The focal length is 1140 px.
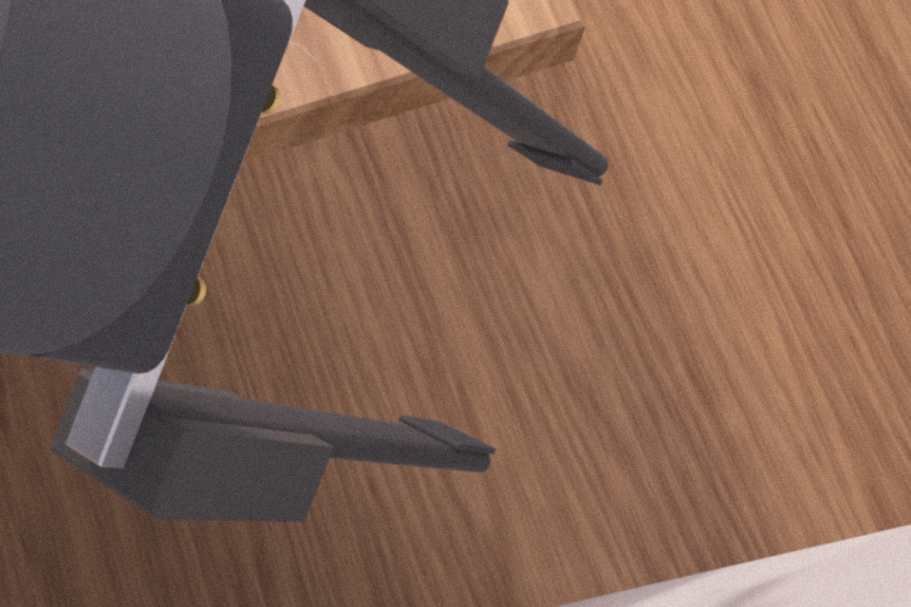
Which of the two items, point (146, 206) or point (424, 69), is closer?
point (146, 206)

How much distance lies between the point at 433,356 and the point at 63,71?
1033 mm

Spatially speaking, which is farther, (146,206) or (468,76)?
(468,76)

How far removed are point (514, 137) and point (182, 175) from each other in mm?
144

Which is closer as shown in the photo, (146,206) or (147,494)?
(146,206)

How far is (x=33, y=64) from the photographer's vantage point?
0.405ft

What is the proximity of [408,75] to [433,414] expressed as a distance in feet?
2.449

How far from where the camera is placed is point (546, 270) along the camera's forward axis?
1.191m

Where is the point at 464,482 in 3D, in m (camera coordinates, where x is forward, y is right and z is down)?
(1.121, 0.009, 0.177)

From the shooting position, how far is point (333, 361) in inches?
45.17

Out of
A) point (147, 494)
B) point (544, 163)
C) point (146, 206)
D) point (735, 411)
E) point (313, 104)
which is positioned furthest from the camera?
point (735, 411)

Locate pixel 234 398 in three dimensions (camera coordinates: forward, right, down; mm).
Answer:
(230, -45, 19)

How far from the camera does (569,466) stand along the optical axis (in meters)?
1.133

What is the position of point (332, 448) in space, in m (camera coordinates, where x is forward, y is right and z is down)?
(0.226, -0.024, 0.029)

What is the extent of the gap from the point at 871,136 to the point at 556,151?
3.585 feet

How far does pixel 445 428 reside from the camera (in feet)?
0.970

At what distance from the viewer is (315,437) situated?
228mm

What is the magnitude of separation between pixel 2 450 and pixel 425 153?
0.522 m

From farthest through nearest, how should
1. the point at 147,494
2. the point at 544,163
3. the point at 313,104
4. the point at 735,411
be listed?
the point at 735,411, the point at 313,104, the point at 544,163, the point at 147,494

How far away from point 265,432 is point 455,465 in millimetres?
77

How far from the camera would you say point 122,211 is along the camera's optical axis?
14.0cm

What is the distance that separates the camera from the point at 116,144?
0.135 meters

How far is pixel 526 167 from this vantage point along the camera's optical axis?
48.20 inches
